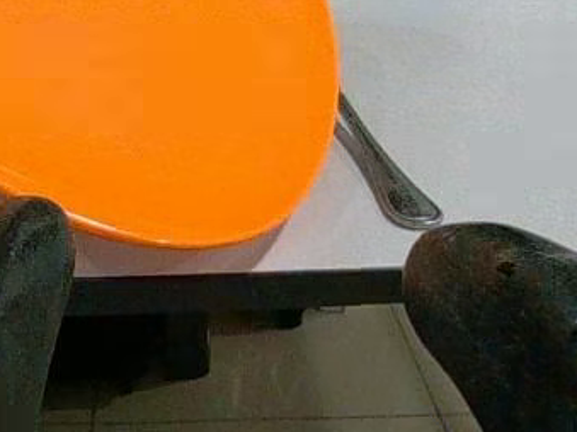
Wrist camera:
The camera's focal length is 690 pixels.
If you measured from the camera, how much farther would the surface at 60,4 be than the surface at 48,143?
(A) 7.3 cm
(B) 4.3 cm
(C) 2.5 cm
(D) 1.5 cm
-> B
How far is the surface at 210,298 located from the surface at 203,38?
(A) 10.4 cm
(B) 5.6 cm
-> A
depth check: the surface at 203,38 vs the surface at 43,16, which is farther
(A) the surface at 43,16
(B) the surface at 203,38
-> B
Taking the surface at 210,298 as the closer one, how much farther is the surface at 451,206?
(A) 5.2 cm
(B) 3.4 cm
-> A
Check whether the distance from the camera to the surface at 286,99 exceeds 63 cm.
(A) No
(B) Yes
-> A
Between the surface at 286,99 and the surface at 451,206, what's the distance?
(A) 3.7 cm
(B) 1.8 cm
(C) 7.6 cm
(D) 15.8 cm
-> C
